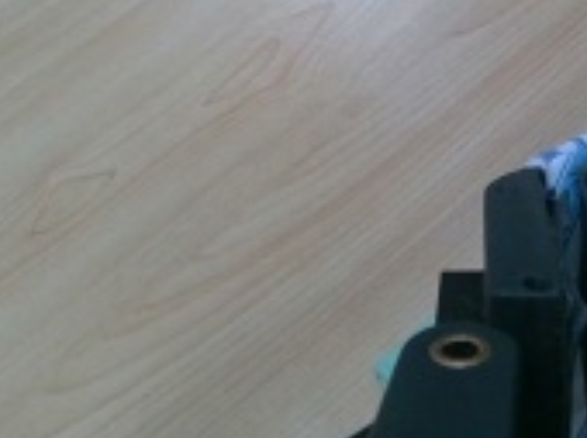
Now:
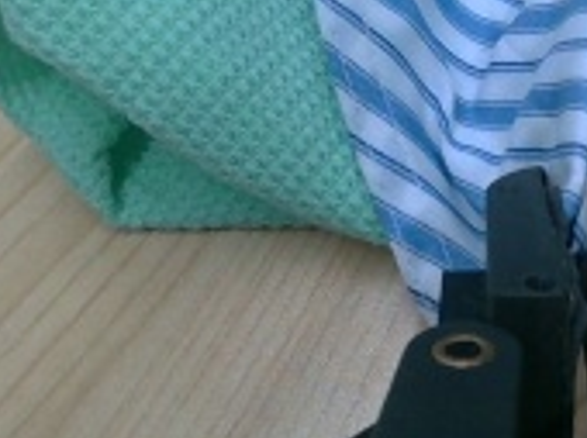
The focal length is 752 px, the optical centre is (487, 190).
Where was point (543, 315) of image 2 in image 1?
on the gripper
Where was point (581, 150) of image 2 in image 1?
moved
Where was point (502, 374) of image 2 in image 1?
on the gripper
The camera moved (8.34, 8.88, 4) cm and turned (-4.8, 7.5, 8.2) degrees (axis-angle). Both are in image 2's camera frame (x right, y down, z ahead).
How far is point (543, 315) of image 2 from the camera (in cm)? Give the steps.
Match in image 1: it moves with the camera, so can't triangulate
Depth by eye: about 7.7 cm
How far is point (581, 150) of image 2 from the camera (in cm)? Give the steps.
Match in image 1: it moved, so can't triangulate
Depth by eye: about 9.9 cm
